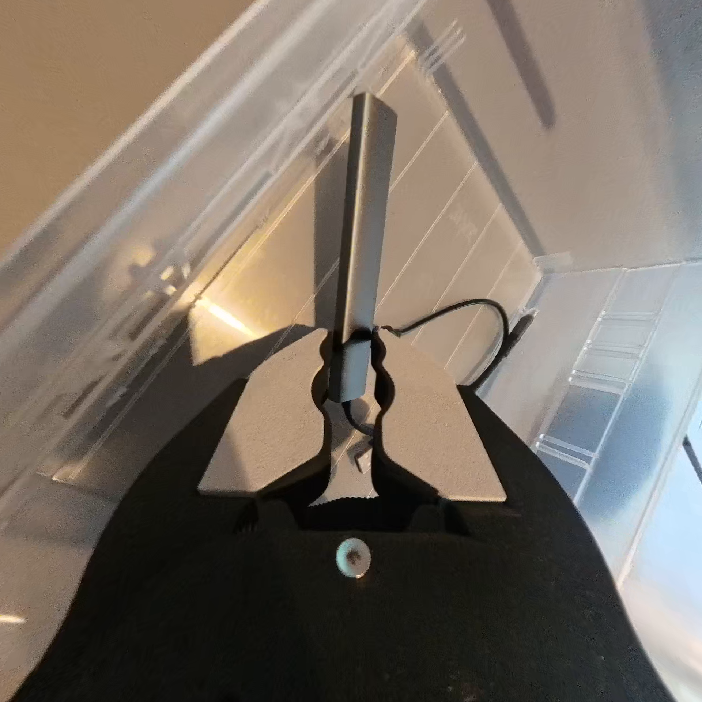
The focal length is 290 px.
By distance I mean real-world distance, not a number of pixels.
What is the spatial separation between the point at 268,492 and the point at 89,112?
0.467 ft

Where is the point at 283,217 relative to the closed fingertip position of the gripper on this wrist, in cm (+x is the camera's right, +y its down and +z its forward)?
(-3.3, -5.5, -0.5)

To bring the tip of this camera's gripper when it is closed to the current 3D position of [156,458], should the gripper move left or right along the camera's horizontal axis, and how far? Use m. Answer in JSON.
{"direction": "left", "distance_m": 0.046}

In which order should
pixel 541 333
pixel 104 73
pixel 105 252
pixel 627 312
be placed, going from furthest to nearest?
1. pixel 541 333
2. pixel 627 312
3. pixel 104 73
4. pixel 105 252

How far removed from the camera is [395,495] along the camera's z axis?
73 mm

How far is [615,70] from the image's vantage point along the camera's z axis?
0.826 feet

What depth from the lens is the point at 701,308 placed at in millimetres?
162

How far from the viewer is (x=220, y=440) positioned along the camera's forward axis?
0.07 metres

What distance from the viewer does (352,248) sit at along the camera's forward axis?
4.93 inches

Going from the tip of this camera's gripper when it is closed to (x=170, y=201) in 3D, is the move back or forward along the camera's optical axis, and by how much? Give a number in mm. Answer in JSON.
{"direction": "back", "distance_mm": 101}

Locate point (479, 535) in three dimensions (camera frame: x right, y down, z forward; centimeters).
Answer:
(2.5, 3.6, 5.7)

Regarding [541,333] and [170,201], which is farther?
[541,333]

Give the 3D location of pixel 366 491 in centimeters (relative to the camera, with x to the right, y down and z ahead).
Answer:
(1.0, 8.8, 18.4)

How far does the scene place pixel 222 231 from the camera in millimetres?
84

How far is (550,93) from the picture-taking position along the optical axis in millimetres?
218

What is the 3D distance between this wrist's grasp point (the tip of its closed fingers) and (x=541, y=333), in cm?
15.6

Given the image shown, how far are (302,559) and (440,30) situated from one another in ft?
0.83

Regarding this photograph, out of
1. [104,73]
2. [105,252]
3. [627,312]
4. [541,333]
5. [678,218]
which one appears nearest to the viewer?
[105,252]

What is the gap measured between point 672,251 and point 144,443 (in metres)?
0.30

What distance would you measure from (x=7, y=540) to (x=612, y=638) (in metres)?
0.18

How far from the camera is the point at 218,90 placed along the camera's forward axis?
0.124ft

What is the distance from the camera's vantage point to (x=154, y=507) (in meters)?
0.06

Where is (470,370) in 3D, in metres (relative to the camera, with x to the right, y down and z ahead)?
(0.087, 0.014, 0.216)

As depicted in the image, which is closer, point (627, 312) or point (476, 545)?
point (476, 545)

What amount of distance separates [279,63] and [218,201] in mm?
27

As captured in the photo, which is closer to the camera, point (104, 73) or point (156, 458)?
point (156, 458)

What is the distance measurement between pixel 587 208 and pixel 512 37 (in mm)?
124
